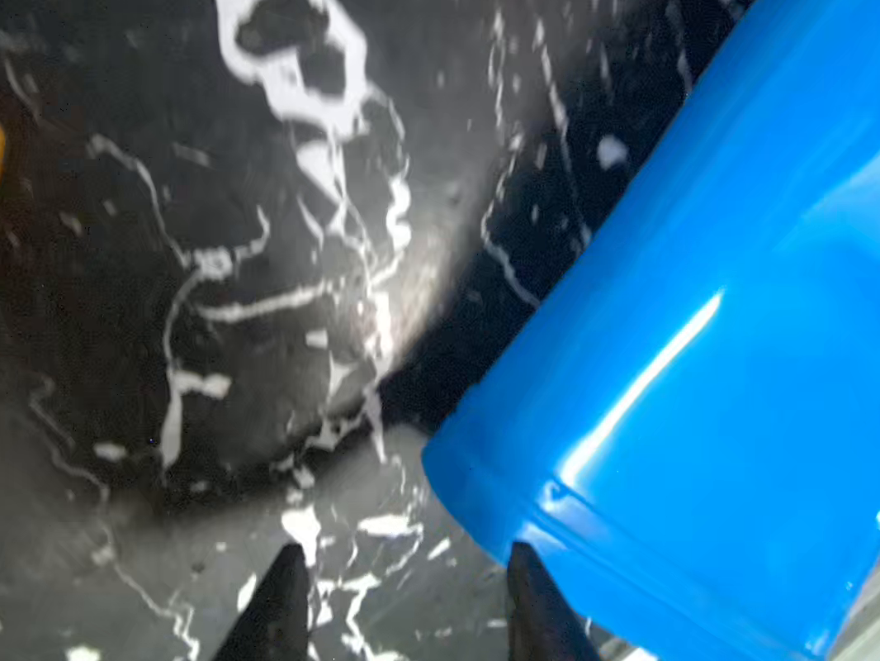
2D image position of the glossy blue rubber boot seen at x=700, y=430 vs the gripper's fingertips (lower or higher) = higher
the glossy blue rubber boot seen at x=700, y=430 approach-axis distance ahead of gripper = 2.1 centimetres
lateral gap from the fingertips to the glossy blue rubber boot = right 5.8 centimetres
